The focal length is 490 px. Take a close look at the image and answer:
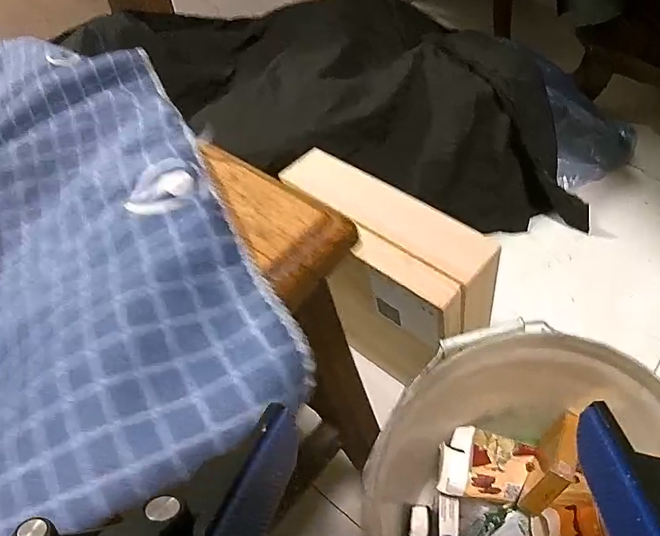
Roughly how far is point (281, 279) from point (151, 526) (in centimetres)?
10.4

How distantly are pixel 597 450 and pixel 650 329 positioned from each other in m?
0.616

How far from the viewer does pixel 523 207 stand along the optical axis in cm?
71.4

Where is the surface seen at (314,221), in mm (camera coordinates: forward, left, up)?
(176, 6, 16)

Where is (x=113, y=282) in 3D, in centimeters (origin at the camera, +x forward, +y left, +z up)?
(15.2, 7.3, -0.4)

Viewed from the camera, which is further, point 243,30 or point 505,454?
point 243,30

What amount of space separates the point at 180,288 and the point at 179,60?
2.774ft

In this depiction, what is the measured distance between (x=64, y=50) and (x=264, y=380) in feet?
1.209

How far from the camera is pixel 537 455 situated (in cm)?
40.3

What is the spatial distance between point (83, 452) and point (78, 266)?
7.4 centimetres

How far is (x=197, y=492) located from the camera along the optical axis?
8.0 centimetres

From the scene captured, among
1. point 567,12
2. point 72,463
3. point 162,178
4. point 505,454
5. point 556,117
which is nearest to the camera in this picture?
point 72,463

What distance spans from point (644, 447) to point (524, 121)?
51.2cm

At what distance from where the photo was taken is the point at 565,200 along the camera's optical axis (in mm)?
681

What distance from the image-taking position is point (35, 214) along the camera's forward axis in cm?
21.2

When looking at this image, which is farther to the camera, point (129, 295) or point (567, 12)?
point (567, 12)

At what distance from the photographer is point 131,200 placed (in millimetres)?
181

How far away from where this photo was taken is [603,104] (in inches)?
35.68

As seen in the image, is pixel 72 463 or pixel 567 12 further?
pixel 567 12

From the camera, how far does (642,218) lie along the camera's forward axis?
0.692m

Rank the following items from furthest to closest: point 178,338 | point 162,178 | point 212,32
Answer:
1. point 212,32
2. point 162,178
3. point 178,338

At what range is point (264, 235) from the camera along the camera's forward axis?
0.576 ft

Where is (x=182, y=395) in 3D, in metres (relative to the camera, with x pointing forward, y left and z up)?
(0.128, 0.042, -0.034)
